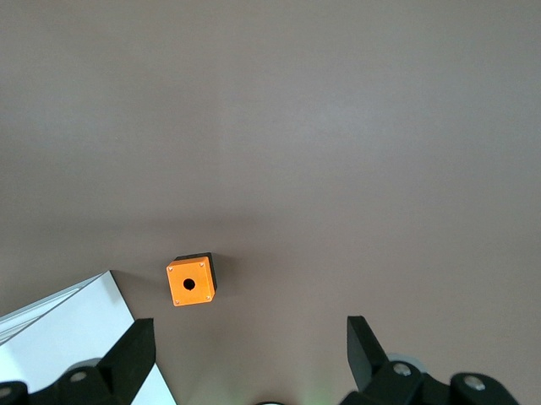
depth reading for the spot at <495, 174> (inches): 24
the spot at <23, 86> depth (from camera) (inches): 24
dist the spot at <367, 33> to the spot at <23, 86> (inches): 25
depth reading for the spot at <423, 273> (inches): 26
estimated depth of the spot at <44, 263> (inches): 26
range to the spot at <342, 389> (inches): 27
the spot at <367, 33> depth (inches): 23
